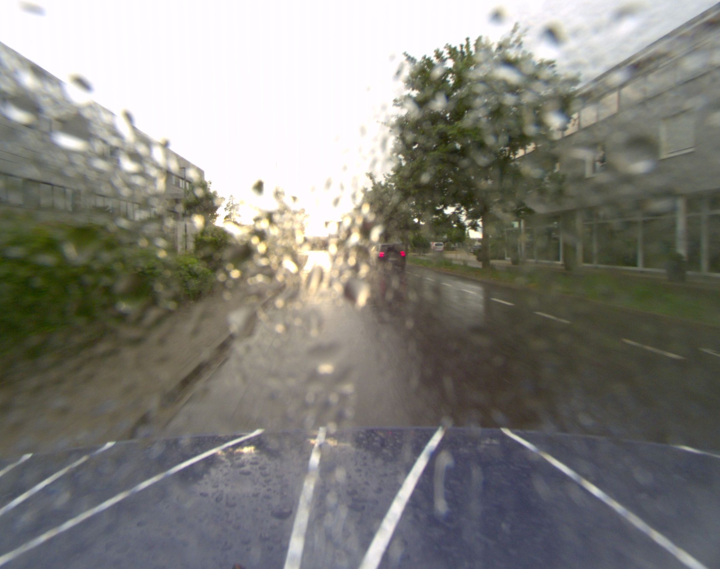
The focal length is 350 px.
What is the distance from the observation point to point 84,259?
15.3 ft

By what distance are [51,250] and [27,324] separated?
969mm

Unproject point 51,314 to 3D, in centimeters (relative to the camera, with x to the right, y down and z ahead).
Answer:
(-373, 37, 394)

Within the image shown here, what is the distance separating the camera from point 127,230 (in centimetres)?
2594

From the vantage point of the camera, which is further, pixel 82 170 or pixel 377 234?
pixel 377 234

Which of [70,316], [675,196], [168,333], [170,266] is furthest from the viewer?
[675,196]

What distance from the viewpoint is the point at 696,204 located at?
1572cm

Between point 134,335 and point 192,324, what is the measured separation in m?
1.20

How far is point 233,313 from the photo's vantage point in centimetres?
842

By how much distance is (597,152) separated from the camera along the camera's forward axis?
1771cm

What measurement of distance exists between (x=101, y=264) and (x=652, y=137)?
18.5 metres

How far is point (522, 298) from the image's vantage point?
11.2 meters

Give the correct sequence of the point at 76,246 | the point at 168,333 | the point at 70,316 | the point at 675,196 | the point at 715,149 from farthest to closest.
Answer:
the point at 675,196
the point at 715,149
the point at 168,333
the point at 76,246
the point at 70,316

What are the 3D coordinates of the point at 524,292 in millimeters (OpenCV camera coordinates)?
(5012, 174, 11740)

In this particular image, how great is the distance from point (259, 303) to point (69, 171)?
754 inches

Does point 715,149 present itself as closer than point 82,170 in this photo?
Yes

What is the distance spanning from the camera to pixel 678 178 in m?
13.6

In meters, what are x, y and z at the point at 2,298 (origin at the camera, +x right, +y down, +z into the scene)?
(-3.94, 0.15, 3.51)

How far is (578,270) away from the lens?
19.2m

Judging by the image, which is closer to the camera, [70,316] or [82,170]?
[70,316]

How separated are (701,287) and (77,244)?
17.8 m

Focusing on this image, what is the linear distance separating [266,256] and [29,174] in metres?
13.2

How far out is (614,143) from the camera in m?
16.1
